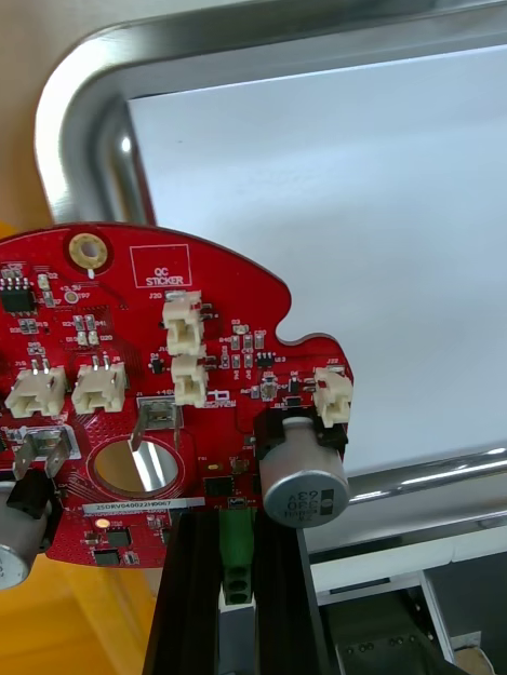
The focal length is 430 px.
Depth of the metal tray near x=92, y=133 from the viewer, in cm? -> 14.6 cm
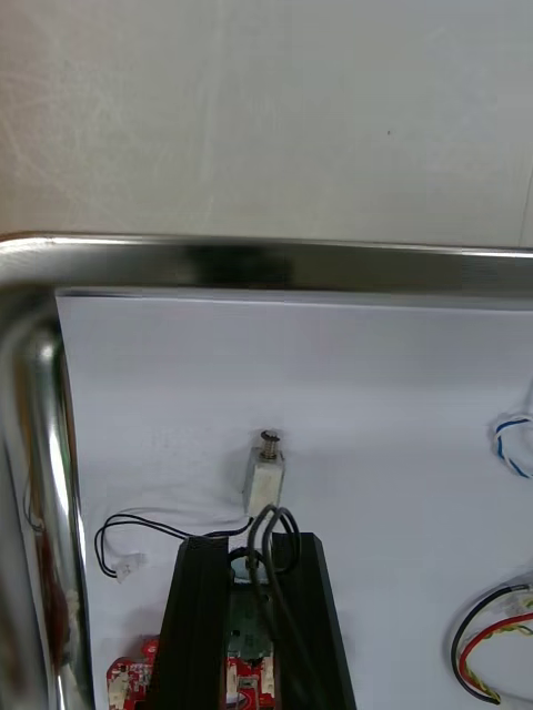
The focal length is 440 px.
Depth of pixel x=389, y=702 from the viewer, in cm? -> 19.2 cm
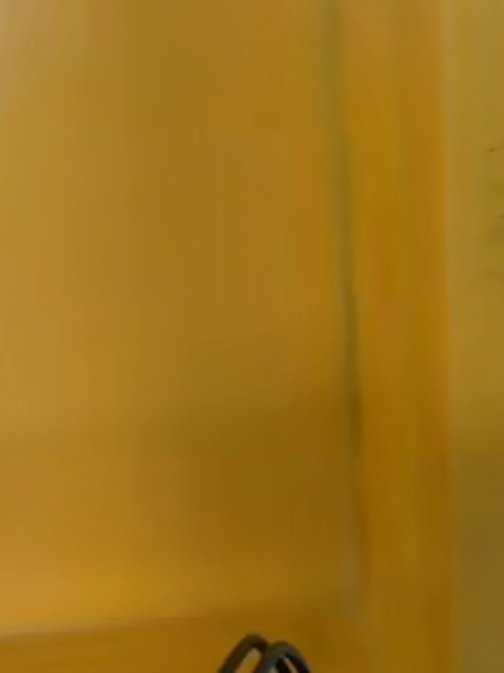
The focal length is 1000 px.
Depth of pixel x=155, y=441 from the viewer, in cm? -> 23.7 cm
